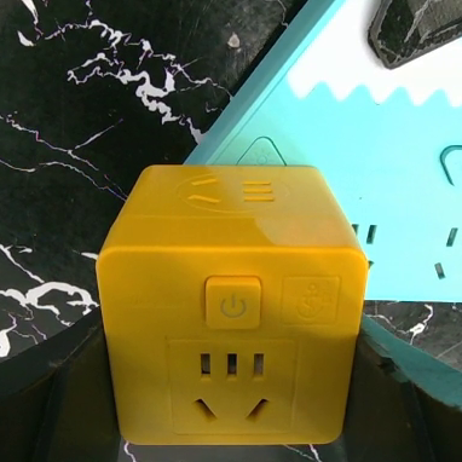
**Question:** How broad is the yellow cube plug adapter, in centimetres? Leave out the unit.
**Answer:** 5.7

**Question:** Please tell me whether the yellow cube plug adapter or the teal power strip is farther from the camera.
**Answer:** teal power strip

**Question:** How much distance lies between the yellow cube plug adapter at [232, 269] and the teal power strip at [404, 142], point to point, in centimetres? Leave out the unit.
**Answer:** 8.0

